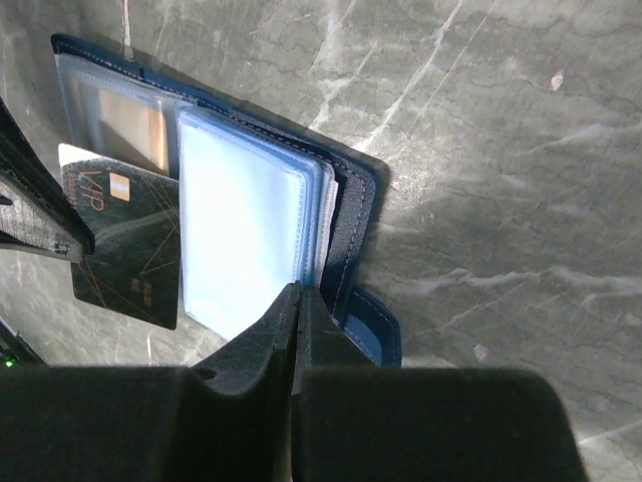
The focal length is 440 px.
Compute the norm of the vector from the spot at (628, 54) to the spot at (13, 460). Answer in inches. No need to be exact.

They're about 4in apart.

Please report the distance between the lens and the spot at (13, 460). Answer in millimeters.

Approximately 29mm.

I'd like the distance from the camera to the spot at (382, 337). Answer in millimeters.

142mm, roughly.

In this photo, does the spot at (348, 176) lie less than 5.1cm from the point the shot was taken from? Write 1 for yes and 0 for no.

0

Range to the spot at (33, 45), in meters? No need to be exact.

The depth is 0.21m.

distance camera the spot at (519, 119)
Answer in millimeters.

About 96mm from the camera.

